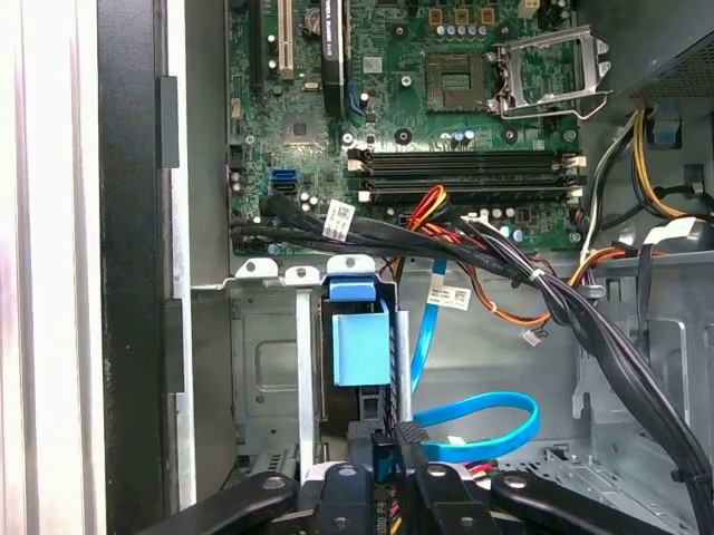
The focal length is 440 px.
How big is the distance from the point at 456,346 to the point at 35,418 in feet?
1.01

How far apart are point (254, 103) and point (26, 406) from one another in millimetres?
270

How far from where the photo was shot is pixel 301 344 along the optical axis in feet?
0.54

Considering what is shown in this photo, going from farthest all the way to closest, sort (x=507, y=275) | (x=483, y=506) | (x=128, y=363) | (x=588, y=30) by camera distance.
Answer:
(x=588, y=30) > (x=507, y=275) > (x=128, y=363) > (x=483, y=506)

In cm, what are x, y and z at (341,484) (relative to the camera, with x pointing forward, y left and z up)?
(10.4, 0.3, -5.0)

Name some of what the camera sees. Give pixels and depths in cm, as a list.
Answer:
- disk (359, 347): 16.2 cm

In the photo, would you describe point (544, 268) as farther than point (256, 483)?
Yes

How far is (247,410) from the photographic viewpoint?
1.020 ft

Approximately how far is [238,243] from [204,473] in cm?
14.0

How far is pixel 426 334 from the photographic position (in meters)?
0.26

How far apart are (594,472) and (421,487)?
0.25m

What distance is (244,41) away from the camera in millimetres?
305

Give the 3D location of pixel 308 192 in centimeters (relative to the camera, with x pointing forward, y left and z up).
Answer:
(30.3, 3.1, 5.5)

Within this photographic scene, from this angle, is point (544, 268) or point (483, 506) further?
point (544, 268)

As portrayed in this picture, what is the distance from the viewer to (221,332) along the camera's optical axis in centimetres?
28.6

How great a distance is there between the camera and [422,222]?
9.73 inches

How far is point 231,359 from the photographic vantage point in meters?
0.31

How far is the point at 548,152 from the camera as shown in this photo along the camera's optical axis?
30.4cm
